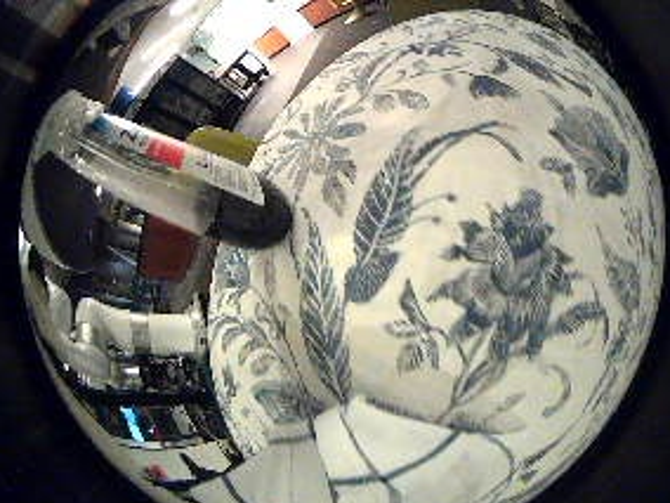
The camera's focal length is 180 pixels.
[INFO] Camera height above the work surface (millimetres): 94
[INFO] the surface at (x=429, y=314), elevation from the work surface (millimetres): 0
